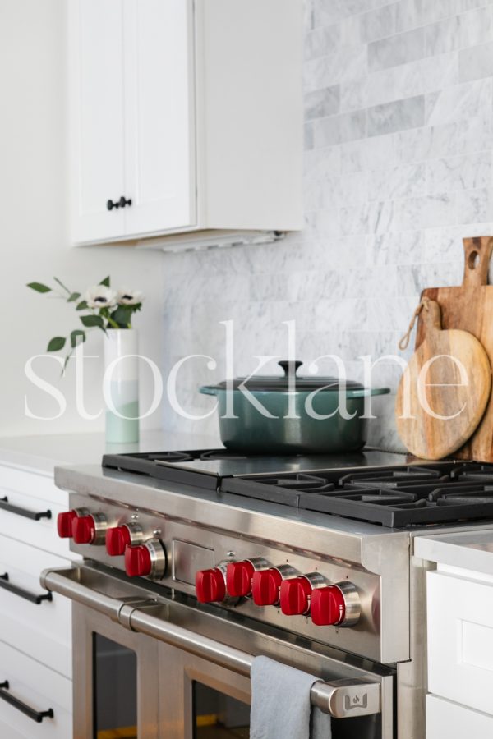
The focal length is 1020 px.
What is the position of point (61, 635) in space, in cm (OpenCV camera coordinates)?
(-46, 66, 254)

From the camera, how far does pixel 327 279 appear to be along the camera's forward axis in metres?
2.74

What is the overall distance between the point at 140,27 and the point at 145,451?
3.92 feet

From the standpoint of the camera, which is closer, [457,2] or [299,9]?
[457,2]

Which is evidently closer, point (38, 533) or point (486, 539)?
point (486, 539)

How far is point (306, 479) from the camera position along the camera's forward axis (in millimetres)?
1876

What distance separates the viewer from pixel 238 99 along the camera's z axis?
2750 millimetres

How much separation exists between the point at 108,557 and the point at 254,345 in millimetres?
1055

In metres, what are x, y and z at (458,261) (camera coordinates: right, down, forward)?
(0.48, -0.24, 2.30)

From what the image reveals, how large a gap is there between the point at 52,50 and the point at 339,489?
2155 mm

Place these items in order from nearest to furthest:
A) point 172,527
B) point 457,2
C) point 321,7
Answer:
point 172,527 < point 457,2 < point 321,7

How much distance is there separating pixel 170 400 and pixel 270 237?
86cm

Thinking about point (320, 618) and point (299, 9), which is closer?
point (320, 618)

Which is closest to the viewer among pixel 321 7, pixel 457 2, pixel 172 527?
pixel 172 527

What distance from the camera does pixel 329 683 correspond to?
54.9 inches

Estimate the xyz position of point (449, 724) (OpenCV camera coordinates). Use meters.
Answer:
(0.27, 0.47, 1.36)

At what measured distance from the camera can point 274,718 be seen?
1479 mm

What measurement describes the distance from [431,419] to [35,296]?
1.57 m

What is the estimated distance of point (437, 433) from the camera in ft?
7.23

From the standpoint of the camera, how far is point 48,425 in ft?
10.9

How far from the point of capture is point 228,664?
1.60m

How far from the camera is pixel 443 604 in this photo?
4.50 feet

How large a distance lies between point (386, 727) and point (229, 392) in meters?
1.04
